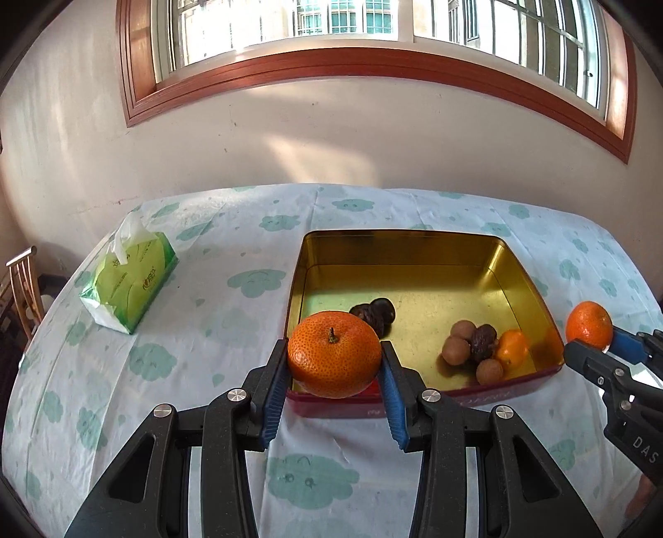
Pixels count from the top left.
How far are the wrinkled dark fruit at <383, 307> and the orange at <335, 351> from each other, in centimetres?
13.6 centimetres
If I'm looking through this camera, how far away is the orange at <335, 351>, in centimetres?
9.7 centimetres
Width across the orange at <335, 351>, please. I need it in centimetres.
3.9 centimetres
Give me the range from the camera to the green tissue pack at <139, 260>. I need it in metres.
0.253 metres
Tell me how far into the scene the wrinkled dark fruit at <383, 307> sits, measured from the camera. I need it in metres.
0.225 metres
